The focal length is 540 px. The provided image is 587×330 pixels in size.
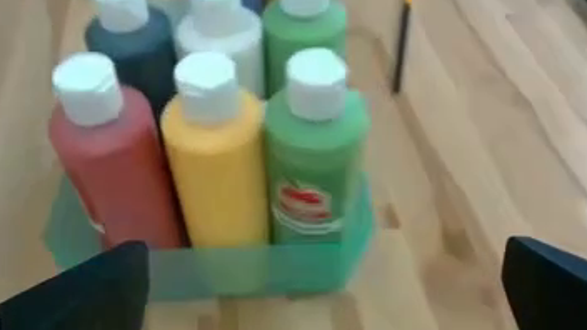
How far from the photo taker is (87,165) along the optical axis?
25.2 cm

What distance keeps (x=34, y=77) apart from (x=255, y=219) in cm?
30.9

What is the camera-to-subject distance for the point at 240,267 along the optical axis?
310 mm

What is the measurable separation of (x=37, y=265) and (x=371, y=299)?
0.224 m

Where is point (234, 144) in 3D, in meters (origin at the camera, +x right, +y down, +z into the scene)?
(-0.027, -0.010, 0.250)

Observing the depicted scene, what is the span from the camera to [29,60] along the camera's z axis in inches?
19.99

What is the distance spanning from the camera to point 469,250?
1.212ft

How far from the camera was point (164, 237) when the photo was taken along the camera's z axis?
315mm

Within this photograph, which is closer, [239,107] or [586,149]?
[239,107]

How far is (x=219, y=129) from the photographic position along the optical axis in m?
0.250

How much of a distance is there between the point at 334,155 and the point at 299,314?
0.433ft

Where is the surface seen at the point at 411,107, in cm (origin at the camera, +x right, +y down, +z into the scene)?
(10.0, -4.9, 46.4)

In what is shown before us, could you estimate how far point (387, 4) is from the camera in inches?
22.23

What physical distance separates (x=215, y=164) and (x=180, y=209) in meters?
0.077

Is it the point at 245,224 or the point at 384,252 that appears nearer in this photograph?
the point at 245,224

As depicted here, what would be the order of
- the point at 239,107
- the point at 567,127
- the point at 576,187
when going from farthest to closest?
the point at 567,127 → the point at 576,187 → the point at 239,107

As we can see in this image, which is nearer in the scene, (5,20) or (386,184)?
(386,184)

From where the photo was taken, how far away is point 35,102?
46.9 cm

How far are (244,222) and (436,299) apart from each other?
13.9cm

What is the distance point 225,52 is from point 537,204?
0.254 m

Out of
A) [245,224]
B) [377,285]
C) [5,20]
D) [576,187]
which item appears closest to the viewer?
[245,224]

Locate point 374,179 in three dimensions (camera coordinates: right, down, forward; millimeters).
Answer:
(61, 11, 413)

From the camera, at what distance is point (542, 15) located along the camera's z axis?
55.1 cm
